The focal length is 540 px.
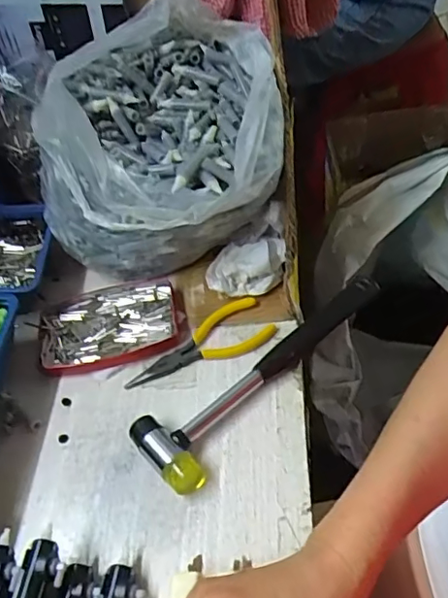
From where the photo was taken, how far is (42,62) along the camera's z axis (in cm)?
58.3

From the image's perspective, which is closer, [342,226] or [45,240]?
[45,240]

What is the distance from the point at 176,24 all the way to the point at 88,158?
180mm

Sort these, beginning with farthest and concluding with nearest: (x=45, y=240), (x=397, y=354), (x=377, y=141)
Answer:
(x=377, y=141) → (x=397, y=354) → (x=45, y=240)

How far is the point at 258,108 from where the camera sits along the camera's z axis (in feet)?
1.444

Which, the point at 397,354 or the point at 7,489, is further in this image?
the point at 397,354

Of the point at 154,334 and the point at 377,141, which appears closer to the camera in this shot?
the point at 154,334

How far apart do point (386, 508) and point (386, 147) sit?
1.024 m

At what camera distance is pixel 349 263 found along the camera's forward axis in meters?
0.621

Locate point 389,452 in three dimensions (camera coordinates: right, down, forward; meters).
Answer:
(0.095, 0.088, 0.307)

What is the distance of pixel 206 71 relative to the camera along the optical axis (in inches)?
19.66

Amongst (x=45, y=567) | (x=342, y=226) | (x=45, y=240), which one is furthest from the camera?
(x=342, y=226)

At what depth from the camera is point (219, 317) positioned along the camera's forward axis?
1.528 ft

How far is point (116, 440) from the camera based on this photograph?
407 millimetres

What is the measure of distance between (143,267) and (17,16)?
306 mm

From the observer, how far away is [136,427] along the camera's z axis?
389 millimetres

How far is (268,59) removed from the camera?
461 millimetres

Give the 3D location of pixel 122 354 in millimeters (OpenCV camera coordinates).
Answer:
(-85, 47, 455)

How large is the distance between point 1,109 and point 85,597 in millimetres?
442

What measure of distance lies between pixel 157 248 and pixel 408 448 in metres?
0.270

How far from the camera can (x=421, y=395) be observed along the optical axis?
32.8 cm

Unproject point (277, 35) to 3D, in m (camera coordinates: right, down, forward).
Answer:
(0.045, -0.222, 0.458)

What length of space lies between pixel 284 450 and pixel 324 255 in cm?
32.7
